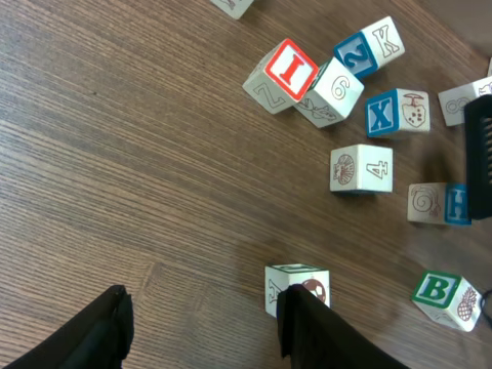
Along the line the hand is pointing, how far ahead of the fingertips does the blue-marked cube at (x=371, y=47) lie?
around 17.3 centimeters
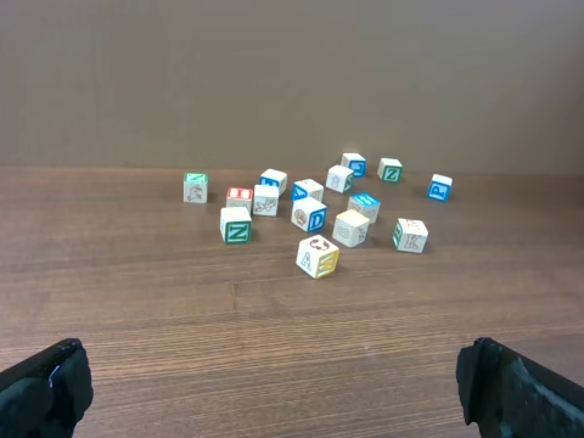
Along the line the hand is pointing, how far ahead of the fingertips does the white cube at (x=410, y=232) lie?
around 33.4 centimeters
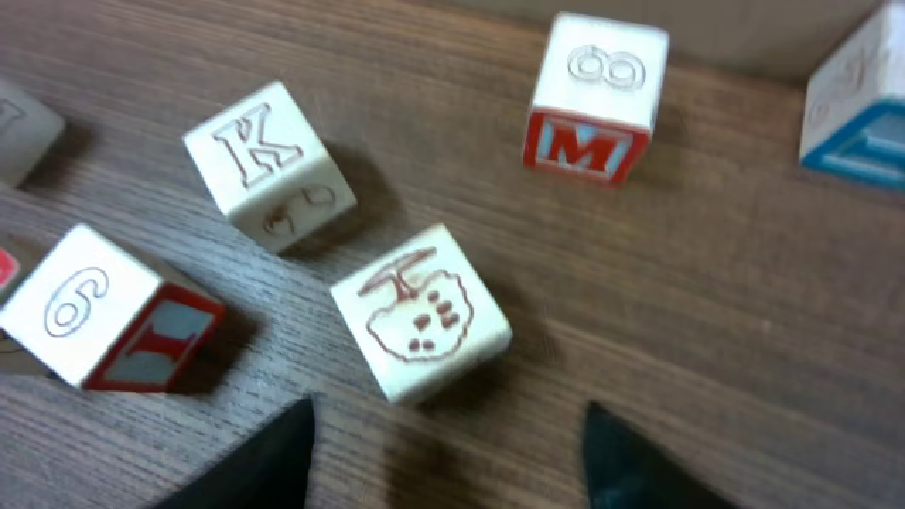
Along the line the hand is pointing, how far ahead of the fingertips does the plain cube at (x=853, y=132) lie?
around 4.9 centimeters
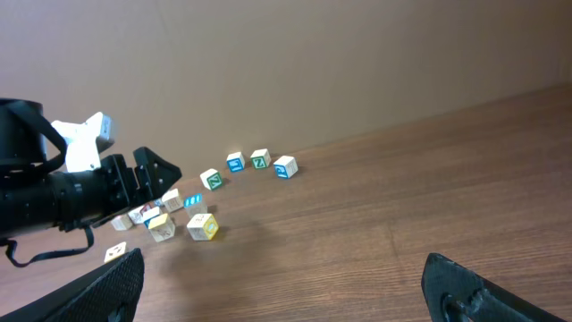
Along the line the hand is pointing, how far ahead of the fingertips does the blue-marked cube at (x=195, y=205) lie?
around 34.2 centimeters
